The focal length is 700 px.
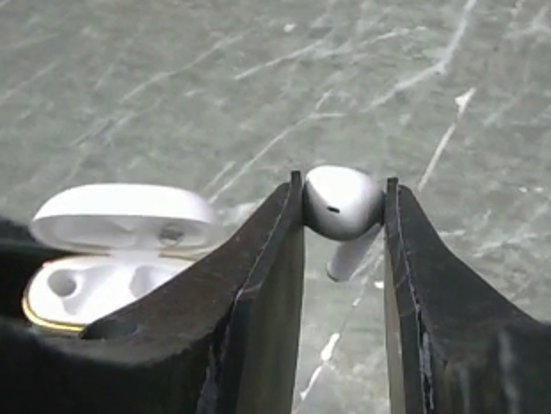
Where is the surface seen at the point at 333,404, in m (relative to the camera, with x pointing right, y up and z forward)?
(0.037, -0.121, 0.452)

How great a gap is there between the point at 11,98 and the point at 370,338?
0.407 m

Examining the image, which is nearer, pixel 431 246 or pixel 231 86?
pixel 431 246

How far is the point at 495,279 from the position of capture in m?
0.456

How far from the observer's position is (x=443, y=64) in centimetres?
54.8

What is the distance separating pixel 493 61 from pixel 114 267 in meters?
0.418

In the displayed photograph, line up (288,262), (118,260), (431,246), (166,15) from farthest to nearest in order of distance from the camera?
(166,15) > (118,260) > (288,262) > (431,246)

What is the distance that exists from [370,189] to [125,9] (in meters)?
0.600

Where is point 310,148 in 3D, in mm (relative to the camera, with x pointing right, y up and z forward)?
(27, 46, 547)

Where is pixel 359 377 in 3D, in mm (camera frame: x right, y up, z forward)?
(54, -107, 455)

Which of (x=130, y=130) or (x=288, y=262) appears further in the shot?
(x=130, y=130)

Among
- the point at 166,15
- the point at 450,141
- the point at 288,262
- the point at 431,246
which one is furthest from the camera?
the point at 166,15

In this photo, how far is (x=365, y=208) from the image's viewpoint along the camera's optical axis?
13.9cm

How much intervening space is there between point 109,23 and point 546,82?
413 mm

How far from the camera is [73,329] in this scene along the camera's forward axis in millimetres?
202

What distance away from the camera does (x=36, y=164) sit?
61.8 cm

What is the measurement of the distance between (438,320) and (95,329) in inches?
1.50

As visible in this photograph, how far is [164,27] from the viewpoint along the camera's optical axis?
657mm

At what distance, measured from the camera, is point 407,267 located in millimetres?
100

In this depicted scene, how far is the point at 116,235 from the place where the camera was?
20.8 cm

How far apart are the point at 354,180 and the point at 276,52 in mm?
482

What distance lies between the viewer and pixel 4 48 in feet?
2.305

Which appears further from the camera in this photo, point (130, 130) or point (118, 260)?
point (130, 130)
